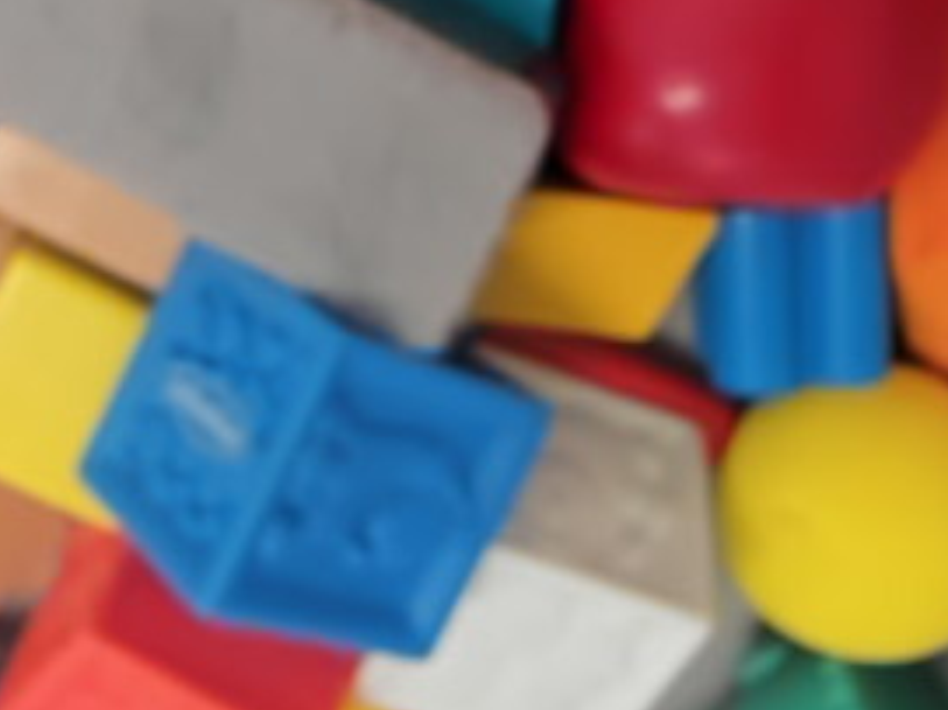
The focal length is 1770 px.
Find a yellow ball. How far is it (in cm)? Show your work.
Pixel: (876, 501)
Endpoints: (844, 389), (909, 658)
Apparent size = sqrt((909 - 844)^2 + (658 - 389)^2) = 277 px
True size: about 5.6 cm
Depth = focal length * true size / apparent size = 1770 * 5.6 / 277 = 35.8 cm
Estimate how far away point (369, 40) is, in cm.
28.4
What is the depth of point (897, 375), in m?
0.366
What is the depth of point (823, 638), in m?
0.364
